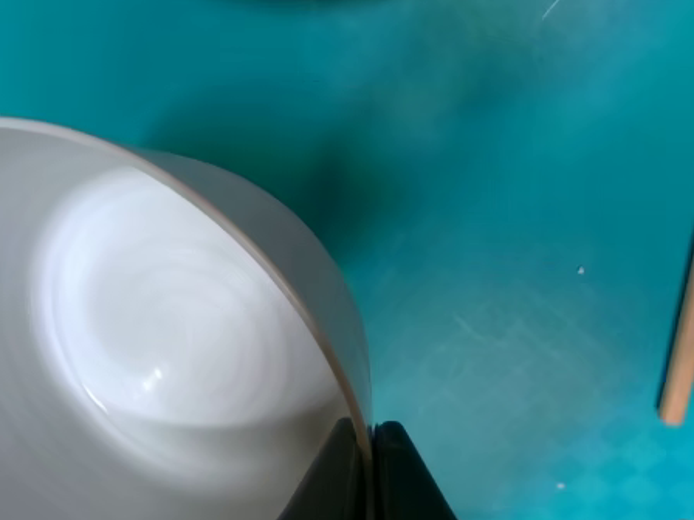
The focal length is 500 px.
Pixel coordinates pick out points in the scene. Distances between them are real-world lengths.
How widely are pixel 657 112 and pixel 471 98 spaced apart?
2.09 inches

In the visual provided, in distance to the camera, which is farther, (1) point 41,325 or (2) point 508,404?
(2) point 508,404

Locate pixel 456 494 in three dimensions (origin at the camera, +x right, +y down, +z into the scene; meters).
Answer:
(0.045, 0.096, 0.202)

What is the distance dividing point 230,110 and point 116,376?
0.093m

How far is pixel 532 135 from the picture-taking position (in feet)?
0.496

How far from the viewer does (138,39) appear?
0.570 feet

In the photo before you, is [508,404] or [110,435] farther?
[508,404]

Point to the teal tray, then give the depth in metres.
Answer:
(524, 297), 0.168 metres

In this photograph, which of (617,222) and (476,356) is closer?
(617,222)

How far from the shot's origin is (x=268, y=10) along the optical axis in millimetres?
160

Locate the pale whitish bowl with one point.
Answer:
(107, 342)

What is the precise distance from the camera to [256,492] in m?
0.146

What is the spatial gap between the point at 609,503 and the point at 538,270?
0.100 meters

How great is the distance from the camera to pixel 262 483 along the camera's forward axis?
14.6 centimetres

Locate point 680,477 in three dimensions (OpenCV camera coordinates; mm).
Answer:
(121, 79, 174)

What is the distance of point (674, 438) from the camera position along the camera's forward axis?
0.559ft

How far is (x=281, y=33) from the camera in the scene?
6.33 inches

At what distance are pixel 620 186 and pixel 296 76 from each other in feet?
0.351

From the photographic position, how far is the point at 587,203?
15.3 centimetres
